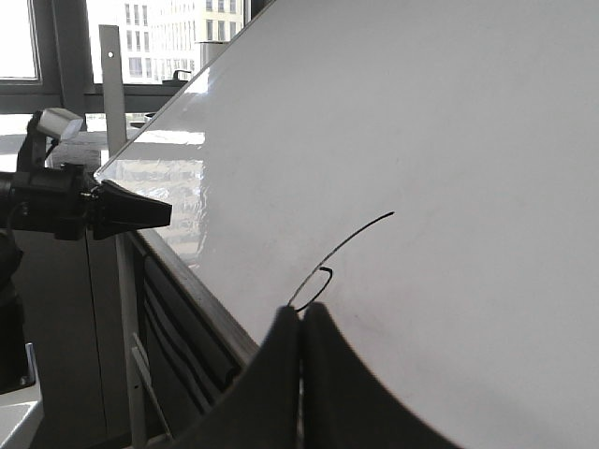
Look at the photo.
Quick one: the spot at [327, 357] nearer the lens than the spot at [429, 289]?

Yes.

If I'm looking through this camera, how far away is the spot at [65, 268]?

Approx. 1.080 meters.

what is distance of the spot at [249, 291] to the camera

Approx. 0.436 meters.

